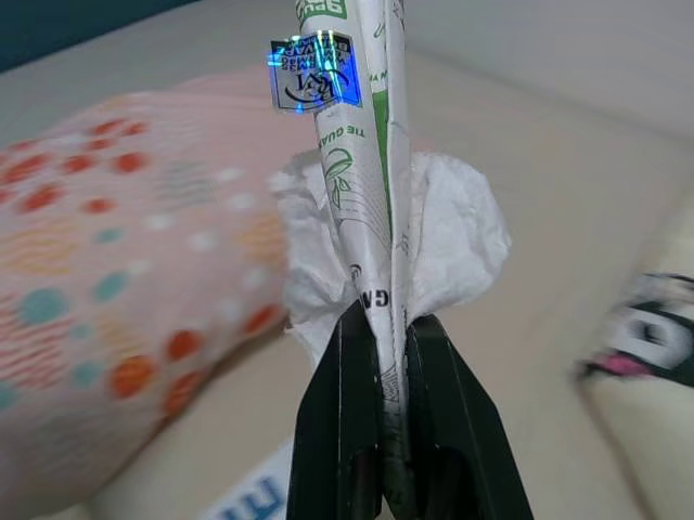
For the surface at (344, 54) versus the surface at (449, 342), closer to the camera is the surface at (449, 342).
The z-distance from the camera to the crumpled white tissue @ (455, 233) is 4.5 in.
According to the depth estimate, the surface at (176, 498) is 14.2 in from the camera.
